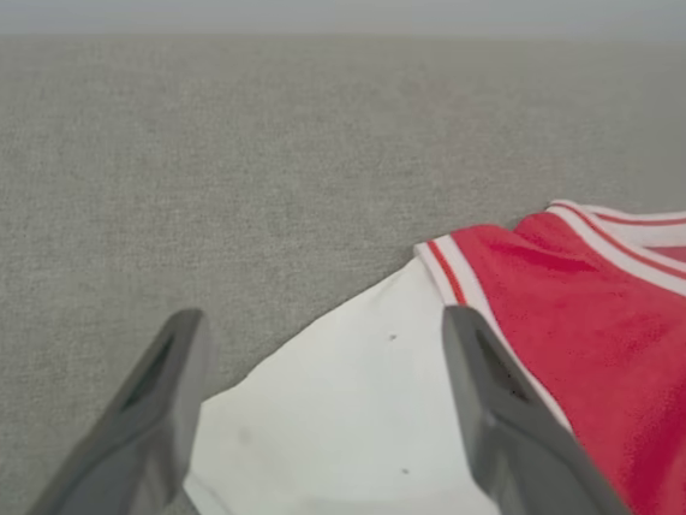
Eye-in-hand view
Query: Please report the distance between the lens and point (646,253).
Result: Somewhere near 26.6 centimeters.
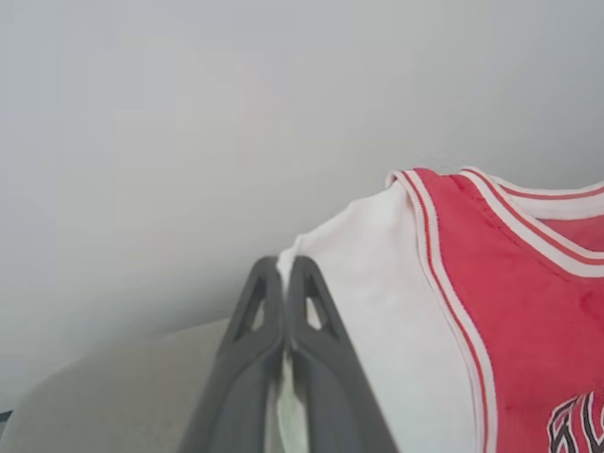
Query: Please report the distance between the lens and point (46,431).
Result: Somewhere near 41.2 centimeters.
